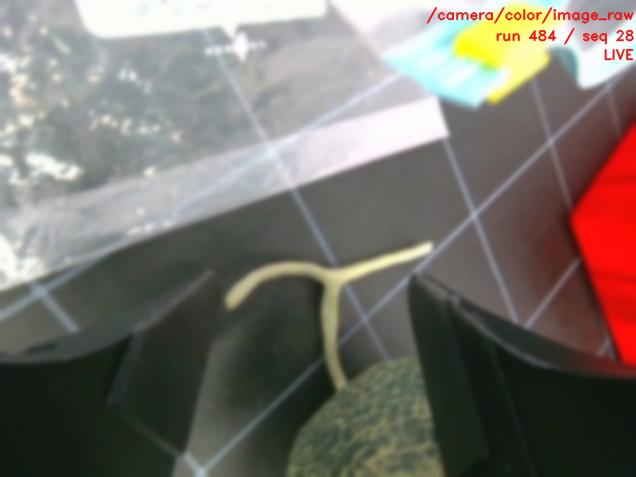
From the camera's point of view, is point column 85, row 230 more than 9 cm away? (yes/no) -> yes
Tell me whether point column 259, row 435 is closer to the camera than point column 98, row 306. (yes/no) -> no
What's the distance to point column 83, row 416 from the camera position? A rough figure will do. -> roughly 6 cm
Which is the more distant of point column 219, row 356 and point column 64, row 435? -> point column 219, row 356
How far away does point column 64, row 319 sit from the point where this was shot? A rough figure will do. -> roughly 14 cm
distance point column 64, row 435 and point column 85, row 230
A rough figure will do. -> roughly 10 cm
